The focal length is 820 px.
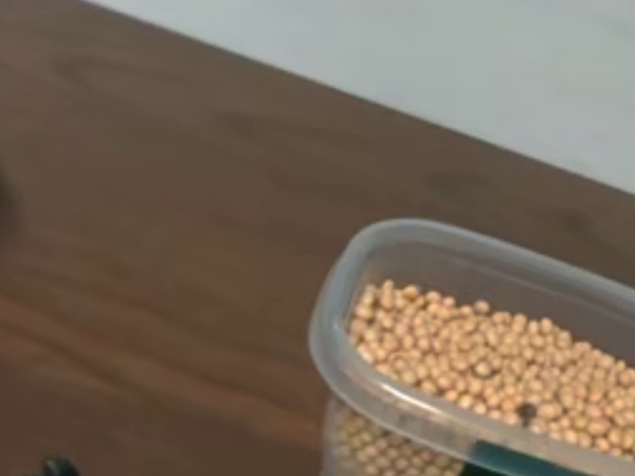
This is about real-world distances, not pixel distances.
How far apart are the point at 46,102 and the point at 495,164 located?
0.940ft

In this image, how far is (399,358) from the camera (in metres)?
0.29

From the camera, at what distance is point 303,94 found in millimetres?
594

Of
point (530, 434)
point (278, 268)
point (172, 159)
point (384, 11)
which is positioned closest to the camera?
point (530, 434)

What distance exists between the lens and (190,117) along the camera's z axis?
528mm

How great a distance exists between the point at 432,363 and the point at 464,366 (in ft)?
0.04

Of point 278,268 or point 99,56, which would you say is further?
point 99,56

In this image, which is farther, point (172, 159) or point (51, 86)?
point (51, 86)

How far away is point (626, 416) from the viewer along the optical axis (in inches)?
11.43

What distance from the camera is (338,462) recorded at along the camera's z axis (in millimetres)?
291

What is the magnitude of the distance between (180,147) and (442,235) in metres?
0.20

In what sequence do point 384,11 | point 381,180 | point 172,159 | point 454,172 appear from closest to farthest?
point 172,159, point 381,180, point 454,172, point 384,11

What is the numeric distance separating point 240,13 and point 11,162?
22.9 centimetres

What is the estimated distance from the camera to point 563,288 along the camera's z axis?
335mm

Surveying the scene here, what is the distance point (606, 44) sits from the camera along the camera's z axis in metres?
0.56

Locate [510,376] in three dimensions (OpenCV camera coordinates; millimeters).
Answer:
(71, 51, 292)

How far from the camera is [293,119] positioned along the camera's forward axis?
0.56 meters

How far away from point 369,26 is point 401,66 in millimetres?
37

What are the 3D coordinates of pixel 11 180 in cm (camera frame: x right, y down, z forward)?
(-14.3, -2.8, 43.1)

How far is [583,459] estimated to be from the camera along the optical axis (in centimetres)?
24.4

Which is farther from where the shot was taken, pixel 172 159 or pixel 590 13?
pixel 590 13

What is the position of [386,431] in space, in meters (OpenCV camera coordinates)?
(0.023, 0.063, 0.266)

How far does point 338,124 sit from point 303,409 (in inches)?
10.79
